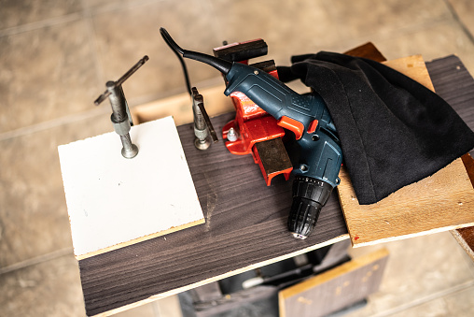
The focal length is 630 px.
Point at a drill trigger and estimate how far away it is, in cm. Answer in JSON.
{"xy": [292, 125], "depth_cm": 82.2}
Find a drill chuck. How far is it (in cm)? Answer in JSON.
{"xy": [307, 205], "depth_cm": 80.9}
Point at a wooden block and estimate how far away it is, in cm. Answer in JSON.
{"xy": [127, 188], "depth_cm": 83.0}
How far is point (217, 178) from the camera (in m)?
0.873
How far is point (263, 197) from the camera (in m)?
0.860
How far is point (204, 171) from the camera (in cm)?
87.8
